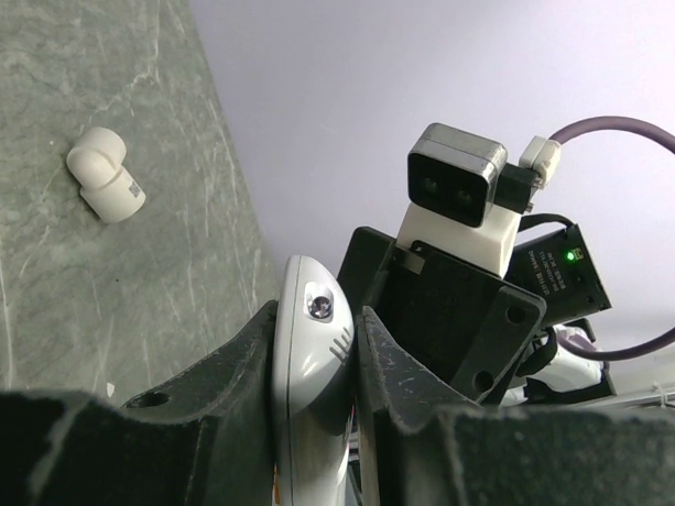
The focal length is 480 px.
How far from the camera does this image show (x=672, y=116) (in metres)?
0.675

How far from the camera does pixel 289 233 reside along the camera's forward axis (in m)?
0.774

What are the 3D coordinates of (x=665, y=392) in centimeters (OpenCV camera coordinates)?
(52.7, 22.4, 74.7)

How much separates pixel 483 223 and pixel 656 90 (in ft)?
2.028

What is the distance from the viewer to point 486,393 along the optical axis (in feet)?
0.692

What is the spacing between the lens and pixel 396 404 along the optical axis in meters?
0.075

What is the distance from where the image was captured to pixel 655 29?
25.13 inches

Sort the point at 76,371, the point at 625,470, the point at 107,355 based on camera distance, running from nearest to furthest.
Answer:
the point at 625,470 → the point at 76,371 → the point at 107,355

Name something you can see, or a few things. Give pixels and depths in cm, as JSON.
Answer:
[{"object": "remote control", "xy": [312, 354], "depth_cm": 10.9}]

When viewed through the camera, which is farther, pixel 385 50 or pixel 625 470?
pixel 385 50

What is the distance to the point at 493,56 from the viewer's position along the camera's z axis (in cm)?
67.0

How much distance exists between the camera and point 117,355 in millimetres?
355

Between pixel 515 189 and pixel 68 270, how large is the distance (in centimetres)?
29.2

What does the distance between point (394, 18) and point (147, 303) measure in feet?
1.714

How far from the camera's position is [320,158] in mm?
737

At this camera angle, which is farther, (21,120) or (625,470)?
(21,120)

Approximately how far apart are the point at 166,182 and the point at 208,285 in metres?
0.119

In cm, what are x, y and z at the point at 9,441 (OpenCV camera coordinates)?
(-2.2, 1.3, 3.2)
